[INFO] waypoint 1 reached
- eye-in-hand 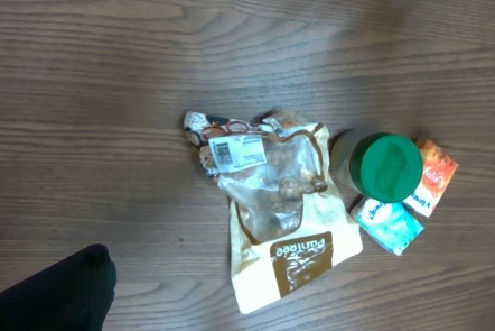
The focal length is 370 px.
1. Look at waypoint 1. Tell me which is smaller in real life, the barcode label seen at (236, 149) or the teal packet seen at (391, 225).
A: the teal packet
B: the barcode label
B: the barcode label
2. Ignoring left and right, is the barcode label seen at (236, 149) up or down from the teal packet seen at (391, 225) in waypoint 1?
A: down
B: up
B: up
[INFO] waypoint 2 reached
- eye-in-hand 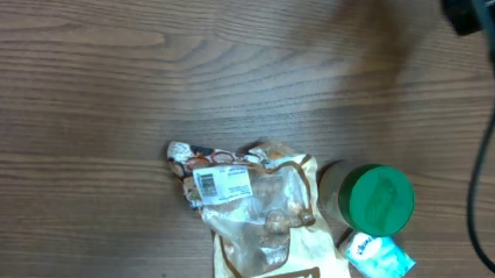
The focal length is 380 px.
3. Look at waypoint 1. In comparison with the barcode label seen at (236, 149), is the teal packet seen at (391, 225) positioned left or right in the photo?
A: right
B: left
A: right
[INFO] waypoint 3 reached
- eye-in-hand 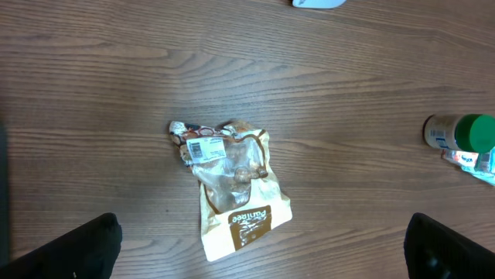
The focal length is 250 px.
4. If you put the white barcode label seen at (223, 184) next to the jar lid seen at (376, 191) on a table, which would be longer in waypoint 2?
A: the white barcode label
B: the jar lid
B: the jar lid
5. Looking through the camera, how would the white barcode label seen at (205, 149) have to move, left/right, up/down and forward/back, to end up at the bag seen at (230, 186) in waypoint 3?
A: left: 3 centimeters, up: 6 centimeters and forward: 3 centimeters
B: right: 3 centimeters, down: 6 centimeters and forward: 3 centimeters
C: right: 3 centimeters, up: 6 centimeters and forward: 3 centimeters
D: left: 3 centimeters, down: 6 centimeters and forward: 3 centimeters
B: right: 3 centimeters, down: 6 centimeters and forward: 3 centimeters
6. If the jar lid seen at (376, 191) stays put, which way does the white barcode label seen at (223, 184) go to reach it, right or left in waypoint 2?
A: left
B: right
B: right
